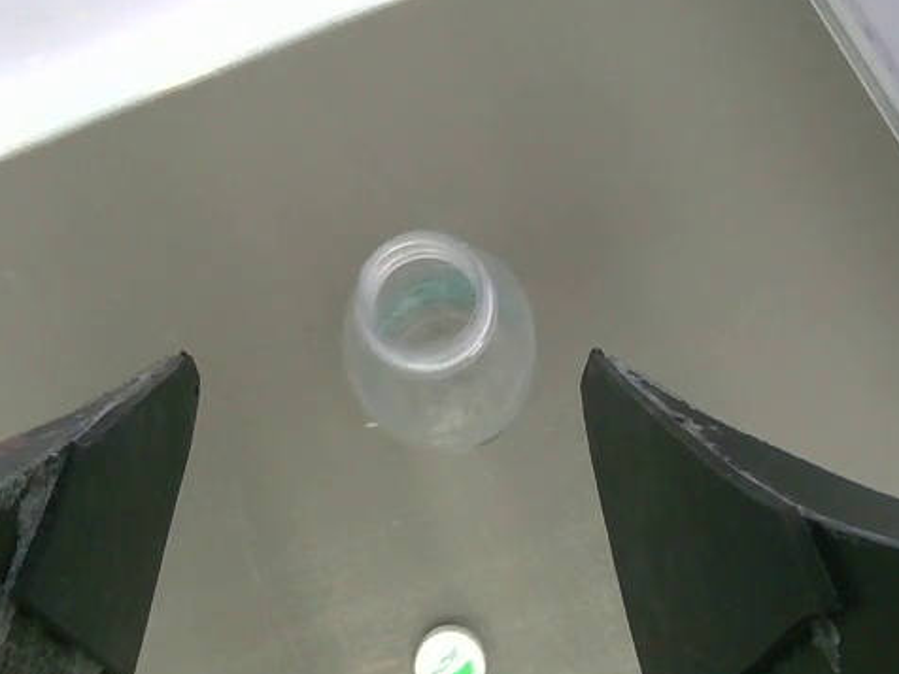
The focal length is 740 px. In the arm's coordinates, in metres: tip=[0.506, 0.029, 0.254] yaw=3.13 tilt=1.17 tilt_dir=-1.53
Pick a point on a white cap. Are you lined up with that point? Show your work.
White cap: pixel (452, 665)
Spot straight below the gripper: (403, 390)
Error right in the image ≈ 0.004 m
Error up in the image ≈ -0.100 m
Image right, in the arm's axes = (cos(yaw), sin(yaw)) = (cos(3.13), sin(3.13)) = (-1.000, 0.012)
Image up, in the arm's axes = (-sin(yaw), cos(yaw)) = (-0.012, -1.000)
Move = error right * image right + error up * image up = 0.004 * (-1.000, 0.012) + (-0.100) * (-0.012, -1.000) = (-0.003, 0.100) m
Target = tip + move = (0.506, 0.029) + (-0.003, 0.100) = (0.503, 0.129) m
Length of the move = sqrt((-0.003)^2 + 0.100^2) = 0.100 m
Lined up (within 0.02 m)? 0.100 >= 0.02, so no
